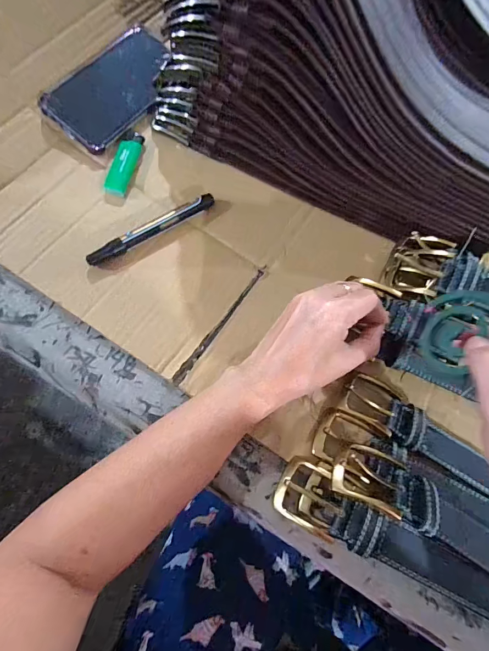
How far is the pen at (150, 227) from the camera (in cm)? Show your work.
Edges: (86, 263), (213, 197)
Physical span across the line of sight ≈ 14.5 cm
Apparent span = √((213 − 86)² + (263 − 197)²) = 143 px
Focal length ≈ 350 px
Distance = focal length × physical span ÷ apparent span = 350 × 14.5 ÷ 143 = 35.5 cm
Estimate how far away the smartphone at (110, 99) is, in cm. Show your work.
Edges: (63, 131), (163, 44)
Physical span across the line of sight ≈ 15.3 cm
Apparent span = √((163 − 63)² + (131 − 44)²) = 133 px
Distance = focal length × physical span ÷ apparent span = 350 × 15.3 ÷ 133 = 40.3 cm
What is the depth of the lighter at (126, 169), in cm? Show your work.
Edges: (137, 133), (109, 201)
Physical span across the line of sight ≈ 8.0 cm
Apparent span = √((137 − 109)² + (201 − 133)²) = 74 px
Distance = focal length × physical span ÷ apparent span = 350 × 8.0 ÷ 74 = 37.8 cm
